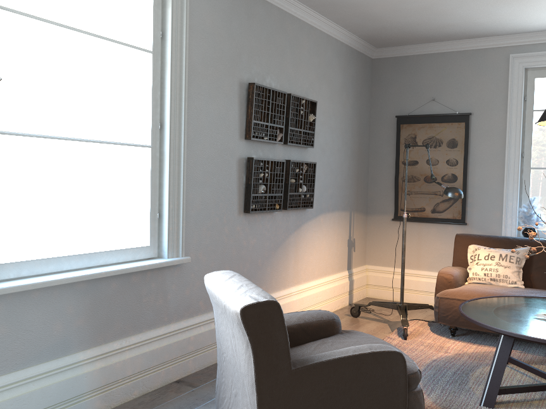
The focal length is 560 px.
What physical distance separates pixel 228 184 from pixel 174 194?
1.95 feet

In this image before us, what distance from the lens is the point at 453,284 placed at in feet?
15.3

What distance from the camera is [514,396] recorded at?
3343 mm

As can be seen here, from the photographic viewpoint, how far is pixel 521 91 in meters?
5.40

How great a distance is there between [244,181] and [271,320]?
6.65 ft

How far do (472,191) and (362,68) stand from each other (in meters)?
1.72

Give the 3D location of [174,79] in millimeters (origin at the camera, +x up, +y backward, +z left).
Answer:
(762, -3444, 603)

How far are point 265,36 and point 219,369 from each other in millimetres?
2581

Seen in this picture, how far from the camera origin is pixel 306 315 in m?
3.06

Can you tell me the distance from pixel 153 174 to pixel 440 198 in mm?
3441

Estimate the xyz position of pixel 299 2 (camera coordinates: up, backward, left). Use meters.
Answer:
(1.65, -4.58, -0.22)

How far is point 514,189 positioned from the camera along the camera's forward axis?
545cm

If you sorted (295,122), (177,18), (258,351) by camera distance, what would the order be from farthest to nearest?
(295,122) → (177,18) → (258,351)

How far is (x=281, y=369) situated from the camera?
7.47ft

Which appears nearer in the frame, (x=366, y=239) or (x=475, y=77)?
(x=475, y=77)

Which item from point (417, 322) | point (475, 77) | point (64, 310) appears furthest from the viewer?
point (475, 77)

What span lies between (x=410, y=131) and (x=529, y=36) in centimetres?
143

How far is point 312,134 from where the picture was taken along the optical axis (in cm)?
496

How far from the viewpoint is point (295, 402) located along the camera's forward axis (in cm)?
230

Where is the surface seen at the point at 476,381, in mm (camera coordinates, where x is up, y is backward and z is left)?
(-1133, -3562, -1299)

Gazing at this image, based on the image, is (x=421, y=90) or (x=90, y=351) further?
(x=421, y=90)

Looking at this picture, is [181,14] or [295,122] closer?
[181,14]

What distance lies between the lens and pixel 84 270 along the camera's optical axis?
9.66 ft
